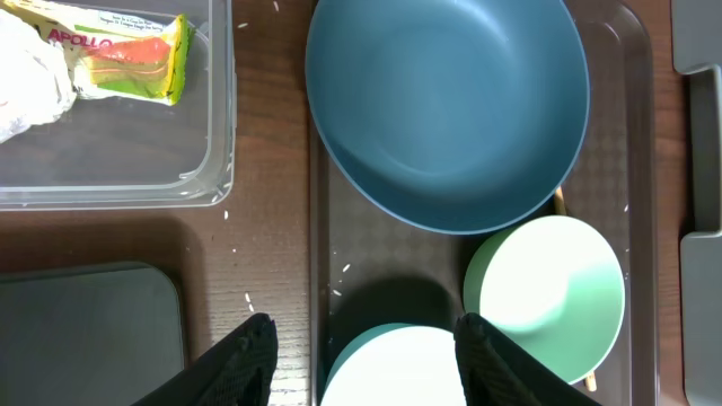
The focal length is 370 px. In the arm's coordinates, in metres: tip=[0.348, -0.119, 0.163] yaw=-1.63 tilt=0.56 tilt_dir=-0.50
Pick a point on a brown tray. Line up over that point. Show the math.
Brown tray: pixel (399, 282)
Where the gripper would land: (298, 261)
Gap right in the image ≈ 0.075 m
Gap up in the image ≈ -0.017 m
Image right, in the arm's axes = (cos(yaw), sin(yaw)) = (cos(-1.63), sin(-1.63)) = (-0.059, -0.998)
Image up, in the arm's axes = (-sin(yaw), cos(yaw)) = (0.998, -0.059)
Move = gap right × image right + gap up × image up = 0.075 × (-0.059, -0.998) + (-0.017) × (0.998, -0.059) = (-0.021, -0.074) m
Target = tip + move = (0.348, -0.119) + (-0.021, -0.074) = (0.327, -0.193) m
Length of the move = √((-0.021)² + (-0.074)²) = 0.077 m
Lined up before the move (within 0.02 m)? 0.077 ≥ 0.02, so no
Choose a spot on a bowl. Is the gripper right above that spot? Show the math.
Bowl: pixel (447, 79)
Where the gripper would land: (298, 261)
Gap right in the image ≈ 0.111 m
Gap up in the image ≈ 0.141 m
Image right, in the arm's axes = (cos(yaw), sin(yaw)) = (cos(-1.63), sin(-1.63)) = (-0.059, -0.998)
Image up, in the arm's axes = (-sin(yaw), cos(yaw)) = (0.998, -0.059)
Move = gap right × image right + gap up × image up = 0.111 × (-0.059, -0.998) + 0.141 × (0.998, -0.059) = (0.134, -0.119) m
Target = tip + move = (0.348, -0.119) + (0.134, -0.119) = (0.482, -0.238) m
Length of the move = √(0.134² + (-0.119)²) = 0.179 m
Lined up (within 0.02 m)? 0.179 ≥ 0.02, so no
